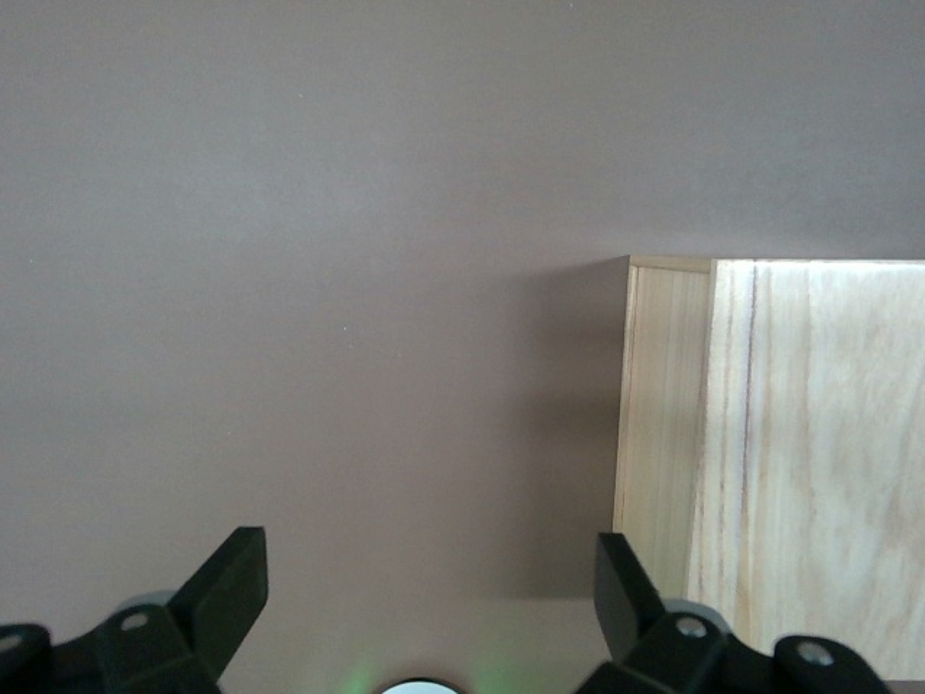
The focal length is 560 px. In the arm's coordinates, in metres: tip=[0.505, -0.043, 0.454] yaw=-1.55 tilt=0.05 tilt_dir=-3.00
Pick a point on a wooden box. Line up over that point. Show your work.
Wooden box: at (769, 505)
Where the gripper would land: (455, 351)
Offset right in the picture ≈ 0.243 m
Offset up in the picture ≈ -0.097 m
Picture right, in the arm's axes = (cos(yaw), sin(yaw)) = (cos(-1.55), sin(-1.55)) = (0.021, -1.000)
Picture up, in the arm's axes = (-sin(yaw), cos(yaw)) = (1.000, 0.021)
Move = offset right * picture right + offset up * picture up = 0.243 * (0.021, -1.000) + (-0.097) * (1.000, 0.021) = (-0.092, -0.245) m
New position = tip + move = (0.505, -0.043) + (-0.092, -0.245) = (0.413, -0.288) m
Length of the move = sqrt((-0.092)^2 + (-0.245)^2) = 0.262 m
Lined up already (within 0.02 m)? 0.262 >= 0.02, so no
